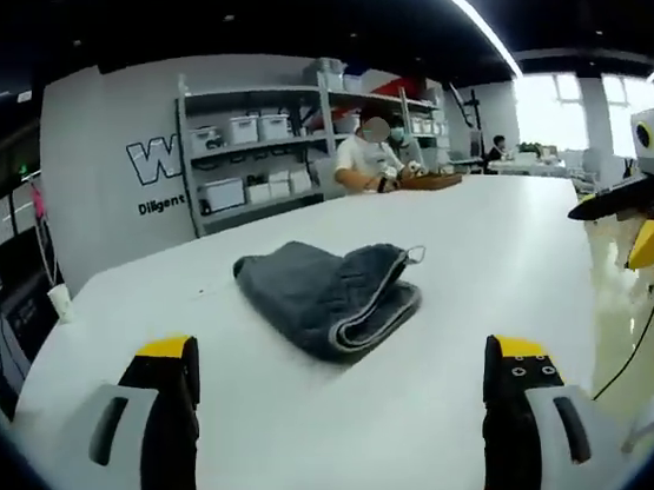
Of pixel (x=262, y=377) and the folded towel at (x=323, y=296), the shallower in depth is pixel (x=262, y=377).
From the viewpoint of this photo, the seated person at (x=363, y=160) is 159 centimetres away.
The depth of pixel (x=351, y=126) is 284 centimetres.
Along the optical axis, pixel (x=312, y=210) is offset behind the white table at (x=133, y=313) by 78 centimetres.
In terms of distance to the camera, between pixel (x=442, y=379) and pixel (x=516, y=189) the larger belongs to pixel (x=516, y=189).
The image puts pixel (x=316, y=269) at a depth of 42 centimetres.
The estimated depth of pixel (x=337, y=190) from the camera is 190 centimetres.
